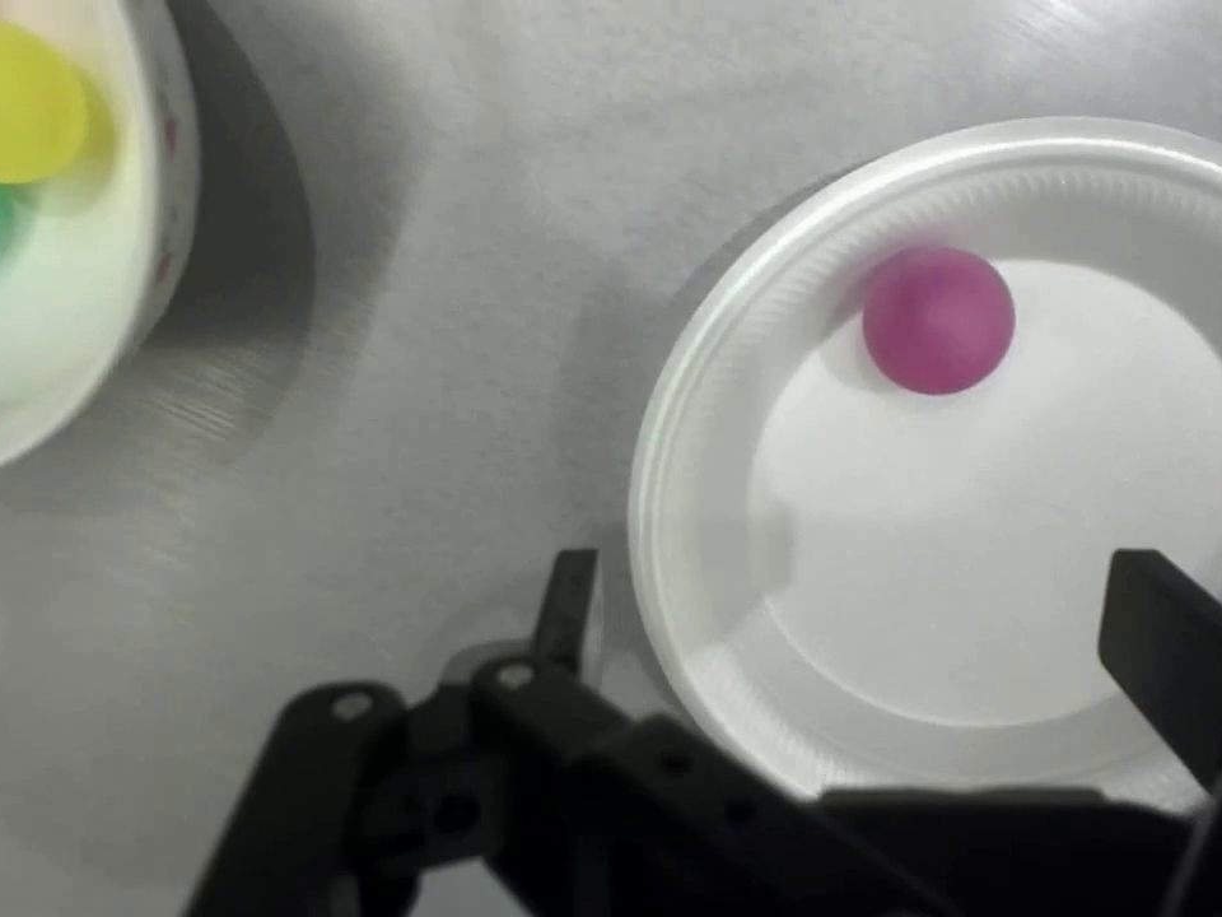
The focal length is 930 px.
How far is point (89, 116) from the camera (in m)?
0.25
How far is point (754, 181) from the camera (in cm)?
26.7
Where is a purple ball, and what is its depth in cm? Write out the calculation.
Pixel: (937, 313)
Opposite edges: (863, 320), (1015, 320)
Size in the image = 1015 - 863 = 152 px
True size ~ 4.0 cm
Distance = focal length * true size / size in the image = 930 * 4.0 / 152 = 24.5 cm
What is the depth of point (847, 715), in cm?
31.8
